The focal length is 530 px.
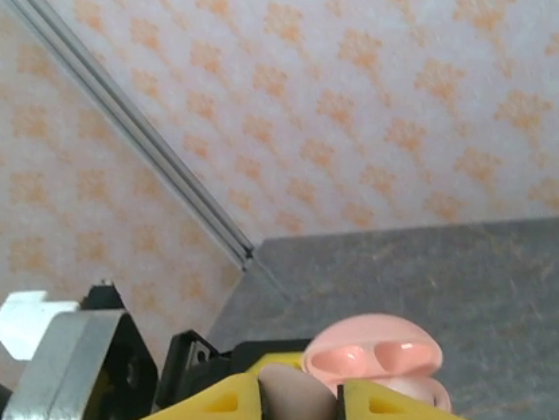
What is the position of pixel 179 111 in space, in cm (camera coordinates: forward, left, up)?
(81.6, 15.3, 15.2)

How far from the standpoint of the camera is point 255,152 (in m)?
0.806

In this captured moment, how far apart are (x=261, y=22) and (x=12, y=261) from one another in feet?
1.520

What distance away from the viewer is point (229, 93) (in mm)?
738

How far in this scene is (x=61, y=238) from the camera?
784 millimetres

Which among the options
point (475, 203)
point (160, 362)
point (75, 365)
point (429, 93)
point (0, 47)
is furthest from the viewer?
point (160, 362)

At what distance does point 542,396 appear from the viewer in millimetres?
483

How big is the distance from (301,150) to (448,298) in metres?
0.287

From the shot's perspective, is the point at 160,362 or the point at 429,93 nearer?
the point at 429,93

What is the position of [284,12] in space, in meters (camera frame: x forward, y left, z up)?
(0.599, -0.006, 0.225)

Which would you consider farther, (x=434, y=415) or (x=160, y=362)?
(x=160, y=362)

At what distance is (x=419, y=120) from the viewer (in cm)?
61.8

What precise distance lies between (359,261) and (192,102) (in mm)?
342

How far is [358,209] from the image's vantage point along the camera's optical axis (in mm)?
792

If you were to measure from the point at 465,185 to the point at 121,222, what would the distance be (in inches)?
20.91

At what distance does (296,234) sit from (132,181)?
0.290 meters

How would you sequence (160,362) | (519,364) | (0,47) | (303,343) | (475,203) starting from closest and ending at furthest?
(303,343), (519,364), (475,203), (0,47), (160,362)

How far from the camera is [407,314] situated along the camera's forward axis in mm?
650

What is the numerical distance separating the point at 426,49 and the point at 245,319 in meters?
0.492

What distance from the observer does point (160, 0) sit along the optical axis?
0.671m

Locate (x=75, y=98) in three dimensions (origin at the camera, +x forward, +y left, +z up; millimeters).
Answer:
(817, 311, 170)

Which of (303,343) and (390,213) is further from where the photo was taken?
(390,213)

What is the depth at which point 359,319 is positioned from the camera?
0.182 m
